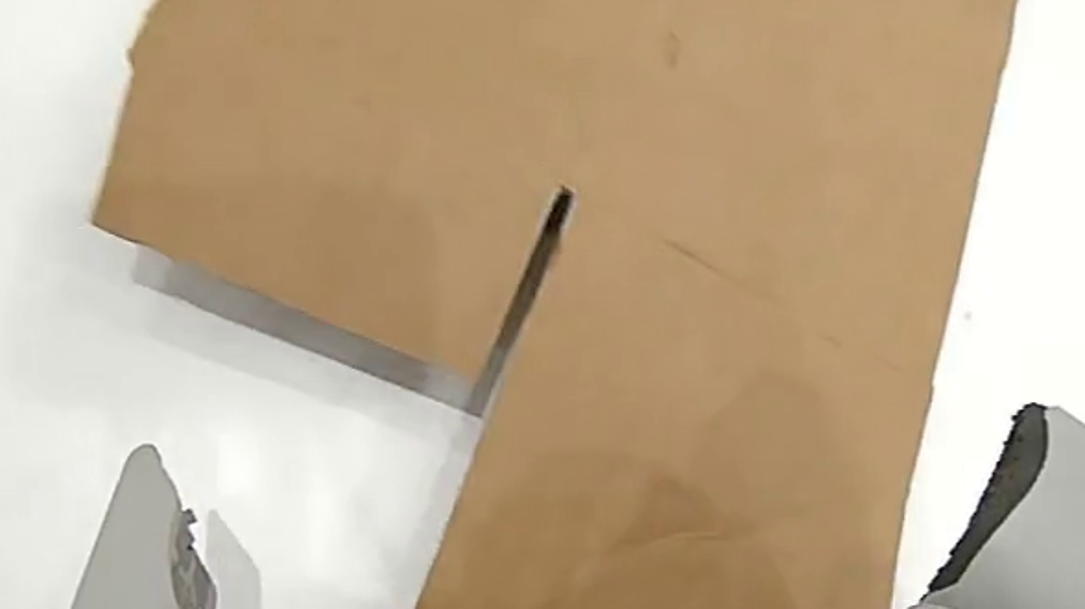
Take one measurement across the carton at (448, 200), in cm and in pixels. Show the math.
Real size ≈ 15.9 cm
Endpoints: (123, 100), (937, 352)
Apparent size = √((937 − 123)² + (352 − 100)²) = 852 px
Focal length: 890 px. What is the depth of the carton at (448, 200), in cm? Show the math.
Distance = focal length × real size ÷ apparent size = 890 × 15.9 ÷ 852 = 16.6 cm
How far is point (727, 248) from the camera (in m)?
0.171
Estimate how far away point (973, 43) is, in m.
0.197
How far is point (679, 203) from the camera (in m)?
0.171
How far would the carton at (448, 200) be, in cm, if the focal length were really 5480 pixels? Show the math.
Distance = focal length × real size ÷ apparent size = 5480 × 15.9 ÷ 852 = 102.3 cm
